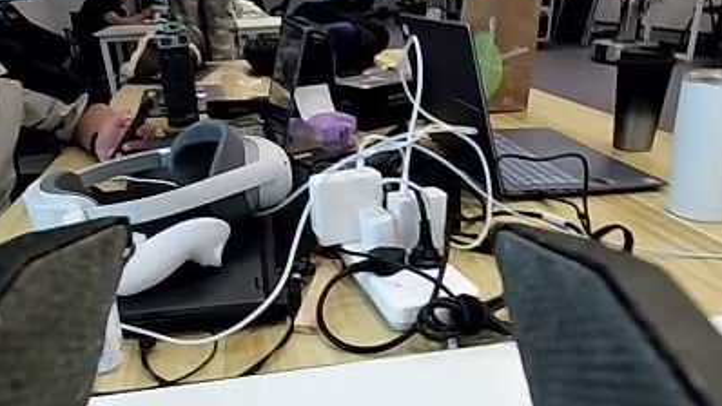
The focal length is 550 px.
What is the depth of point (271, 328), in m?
0.53
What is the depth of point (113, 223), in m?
0.10
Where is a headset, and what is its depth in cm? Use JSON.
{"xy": [220, 169], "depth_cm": 61.7}
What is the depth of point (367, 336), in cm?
51.2
